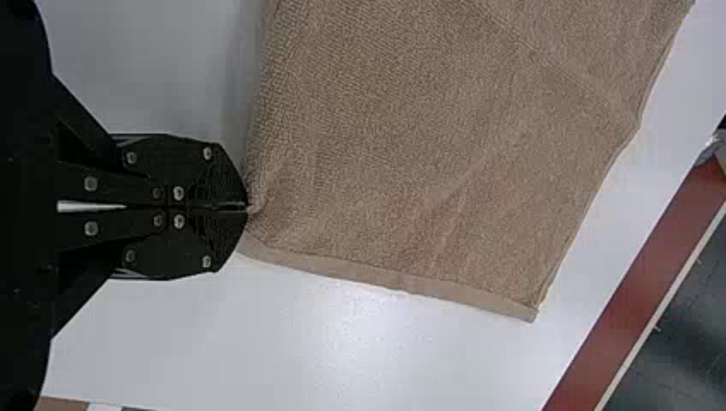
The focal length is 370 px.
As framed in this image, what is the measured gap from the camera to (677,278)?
88.28 inches

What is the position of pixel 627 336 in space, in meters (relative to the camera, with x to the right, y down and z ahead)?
(1.528, 0.783, 2.173)

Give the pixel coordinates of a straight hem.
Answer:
(411,283)

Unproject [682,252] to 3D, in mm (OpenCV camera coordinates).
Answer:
(1861, 289, 2185)

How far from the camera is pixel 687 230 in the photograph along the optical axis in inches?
84.10

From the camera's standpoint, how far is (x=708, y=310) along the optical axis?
2.645 m

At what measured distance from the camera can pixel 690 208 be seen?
2.083 metres

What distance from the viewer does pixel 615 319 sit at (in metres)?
2.054

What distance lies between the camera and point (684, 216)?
2.075 m

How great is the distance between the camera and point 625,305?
2060mm

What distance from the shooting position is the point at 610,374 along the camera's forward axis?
7.255ft
